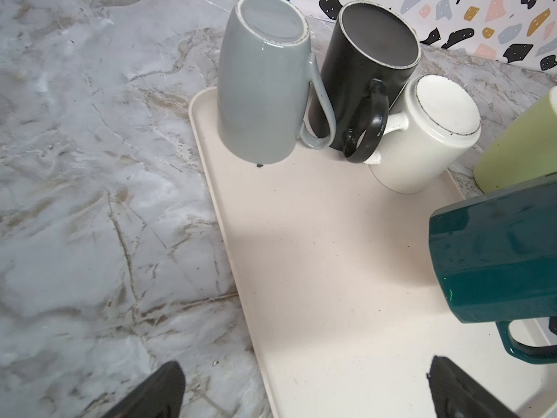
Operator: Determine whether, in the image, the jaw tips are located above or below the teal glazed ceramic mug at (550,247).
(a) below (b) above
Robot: (a) below
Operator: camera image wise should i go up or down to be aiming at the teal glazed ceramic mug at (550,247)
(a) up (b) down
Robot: (a) up
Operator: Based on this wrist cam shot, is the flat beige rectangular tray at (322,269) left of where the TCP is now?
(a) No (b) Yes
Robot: (a) No
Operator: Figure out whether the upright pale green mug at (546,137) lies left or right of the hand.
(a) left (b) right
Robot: (b) right
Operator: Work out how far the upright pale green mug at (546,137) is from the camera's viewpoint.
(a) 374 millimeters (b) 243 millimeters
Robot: (b) 243 millimeters
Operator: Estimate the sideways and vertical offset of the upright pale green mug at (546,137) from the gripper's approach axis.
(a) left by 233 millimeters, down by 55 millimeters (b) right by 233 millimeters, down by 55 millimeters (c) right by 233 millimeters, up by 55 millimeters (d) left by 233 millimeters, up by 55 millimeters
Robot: (c) right by 233 millimeters, up by 55 millimeters
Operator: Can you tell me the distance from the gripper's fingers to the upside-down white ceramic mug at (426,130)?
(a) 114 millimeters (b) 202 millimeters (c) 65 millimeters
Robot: (b) 202 millimeters
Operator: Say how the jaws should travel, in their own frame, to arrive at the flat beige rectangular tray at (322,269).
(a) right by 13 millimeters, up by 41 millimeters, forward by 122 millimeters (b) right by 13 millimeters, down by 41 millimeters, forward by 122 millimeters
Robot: (b) right by 13 millimeters, down by 41 millimeters, forward by 122 millimeters
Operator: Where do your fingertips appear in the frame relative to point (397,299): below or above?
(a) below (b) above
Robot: (a) below
